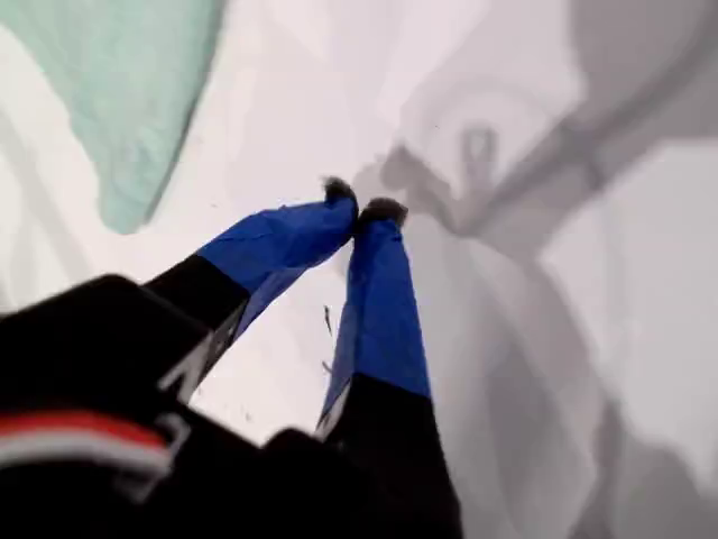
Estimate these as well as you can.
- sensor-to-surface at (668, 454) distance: 167mm
